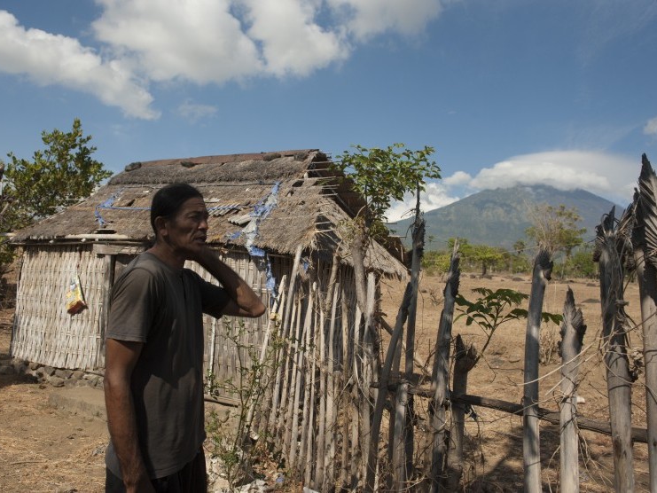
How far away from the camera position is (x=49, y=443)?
576 centimetres

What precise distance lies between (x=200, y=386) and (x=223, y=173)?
7.34 meters

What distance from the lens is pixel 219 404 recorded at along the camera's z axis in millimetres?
6278

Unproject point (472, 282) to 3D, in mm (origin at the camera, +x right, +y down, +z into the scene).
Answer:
(8390, 2098, 28949)

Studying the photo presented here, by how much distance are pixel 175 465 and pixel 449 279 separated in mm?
1758

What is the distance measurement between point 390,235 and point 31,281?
714 cm

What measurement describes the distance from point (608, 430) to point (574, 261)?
37112mm

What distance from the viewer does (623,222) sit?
205 centimetres

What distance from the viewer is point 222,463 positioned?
3993mm

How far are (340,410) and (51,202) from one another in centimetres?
1026

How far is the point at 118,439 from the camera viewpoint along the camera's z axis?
169 cm

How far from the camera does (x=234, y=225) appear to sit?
6831mm

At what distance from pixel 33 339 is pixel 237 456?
6713 mm

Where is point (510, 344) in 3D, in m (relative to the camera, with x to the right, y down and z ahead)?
(4.28, 2.31, 11.69)

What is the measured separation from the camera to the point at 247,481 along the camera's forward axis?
423 centimetres

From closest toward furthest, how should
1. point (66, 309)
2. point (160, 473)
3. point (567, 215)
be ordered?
point (160, 473) → point (66, 309) → point (567, 215)

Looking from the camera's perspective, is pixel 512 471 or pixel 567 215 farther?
pixel 567 215

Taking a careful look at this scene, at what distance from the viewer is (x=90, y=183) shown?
1194cm

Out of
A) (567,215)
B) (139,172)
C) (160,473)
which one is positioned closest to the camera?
(160,473)

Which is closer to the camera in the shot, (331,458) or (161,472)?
(161,472)

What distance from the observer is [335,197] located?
8145mm

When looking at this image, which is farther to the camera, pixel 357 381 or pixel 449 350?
pixel 357 381

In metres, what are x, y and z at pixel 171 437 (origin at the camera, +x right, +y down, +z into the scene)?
(-0.60, 0.73, 1.86)
